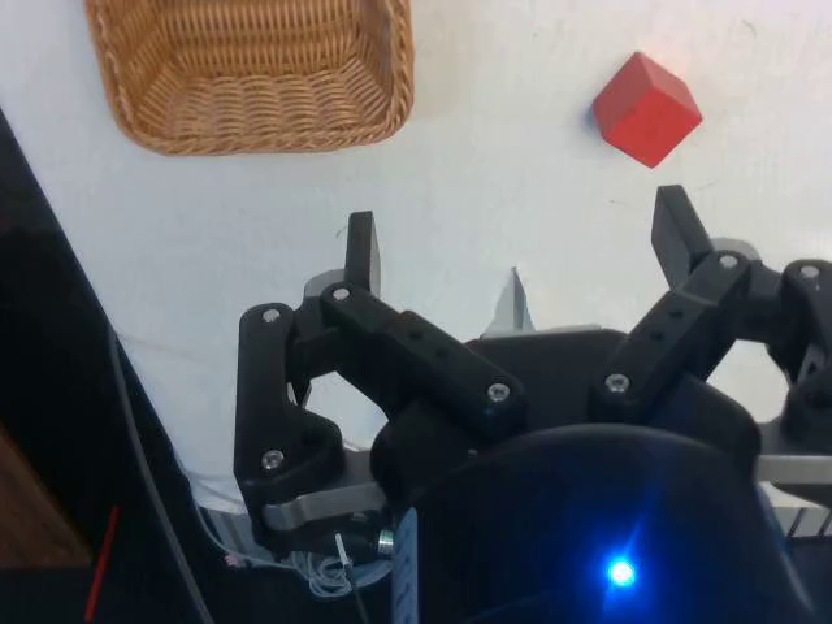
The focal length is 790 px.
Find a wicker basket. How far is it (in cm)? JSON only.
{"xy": [209, 77], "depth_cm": 54.8}
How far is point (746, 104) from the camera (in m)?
0.59
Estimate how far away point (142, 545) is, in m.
1.14
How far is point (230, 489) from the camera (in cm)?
94.3
